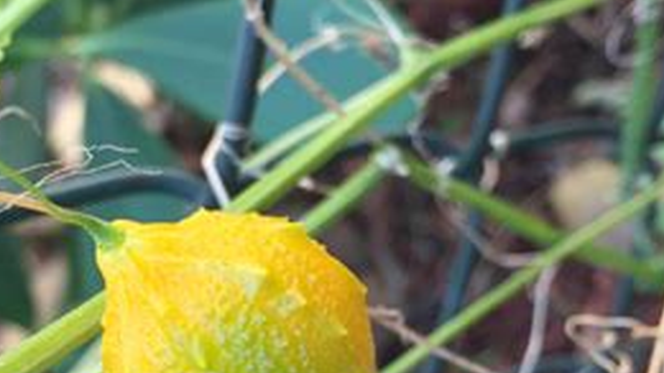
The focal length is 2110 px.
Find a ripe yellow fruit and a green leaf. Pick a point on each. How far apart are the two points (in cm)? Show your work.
Ripe yellow fruit: at (243, 348), depth ~ 32.8 cm
Green leaf: at (210, 47), depth ~ 53.6 cm
Offset in the image plane ~ 7.6 cm
Depth offset = 53.6 - 32.8 = 20.8 cm
Straight-line distance = sqrt(offset in the image plane**2 + depth offset**2) = sqrt(7.6**2 + 20.8**2) = 22.1 cm
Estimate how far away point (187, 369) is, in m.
0.326
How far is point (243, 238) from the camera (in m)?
0.328
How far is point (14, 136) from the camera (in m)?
0.574
